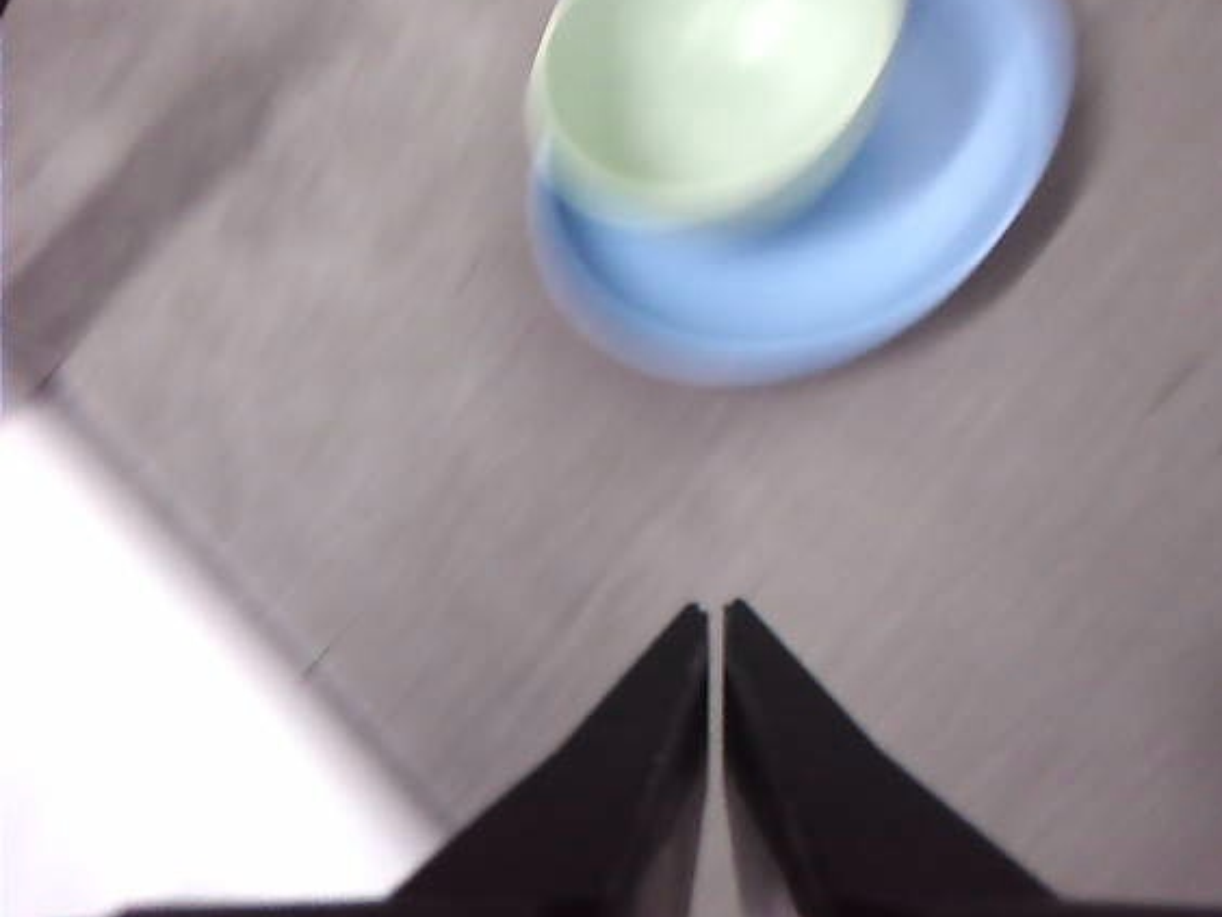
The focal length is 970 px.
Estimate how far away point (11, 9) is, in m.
0.597
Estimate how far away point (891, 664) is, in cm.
31.2
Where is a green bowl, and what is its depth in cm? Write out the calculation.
Location: (709, 66)
Edge pixels: (538, 56), (889, 56)
Span in pixels = 889 - 538 = 351 px
Real span ~ 13.6 cm
Depth = focal length * real span / span in pixels = 970 * 13.6 / 351 = 37.6 cm
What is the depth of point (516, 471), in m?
0.377
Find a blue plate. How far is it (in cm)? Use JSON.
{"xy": [763, 304], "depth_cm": 37.2}
